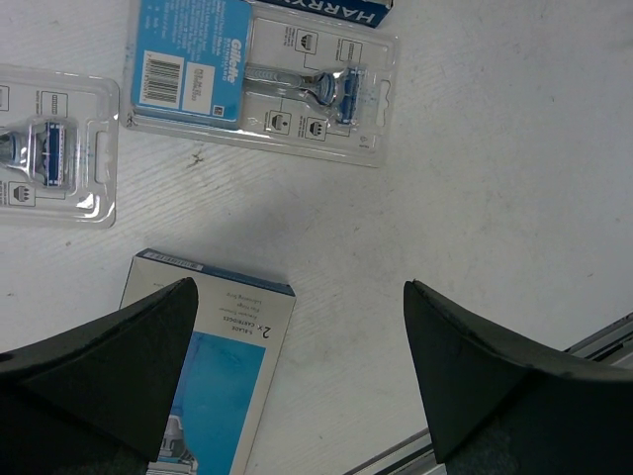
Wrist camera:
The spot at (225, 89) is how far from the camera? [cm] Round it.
26
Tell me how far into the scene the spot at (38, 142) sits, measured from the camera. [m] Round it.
0.25
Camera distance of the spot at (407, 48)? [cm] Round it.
30
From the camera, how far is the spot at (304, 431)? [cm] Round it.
32
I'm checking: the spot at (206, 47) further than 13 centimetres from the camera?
Yes
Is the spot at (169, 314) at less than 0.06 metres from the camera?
No
